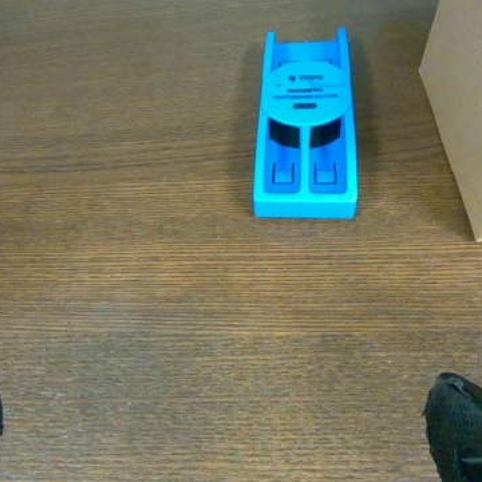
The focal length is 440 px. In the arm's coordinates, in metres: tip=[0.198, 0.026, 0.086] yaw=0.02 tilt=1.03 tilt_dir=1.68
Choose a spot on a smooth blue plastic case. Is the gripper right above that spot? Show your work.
Smooth blue plastic case: pixel (307, 172)
Spot straight below the gripper: (250, 452)
Gap right in the picture ≈ 0.036 m
Gap up in the picture ≈ 0.129 m
Picture right, in the arm's axes = (cos(yaw), sin(yaw)) = (cos(0.02), sin(0.02)) = (1.000, 0.020)
Picture up, in the arm's axes = (-sin(yaw), cos(yaw)) = (-0.020, 1.000)
Move = gap right · picture right + gap up · picture up = 0.036 · (1.000, 0.020) + 0.129 · (-0.020, 1.000) = (0.033, 0.130) m
New position = tip + move = (0.198, 0.026) + (0.033, 0.130) = (0.231, 0.156) m
Distance to move = √(0.033² + 0.130²) = 0.134 m
Lined up (within 0.02 m)? 0.134 ≥ 0.02, so no
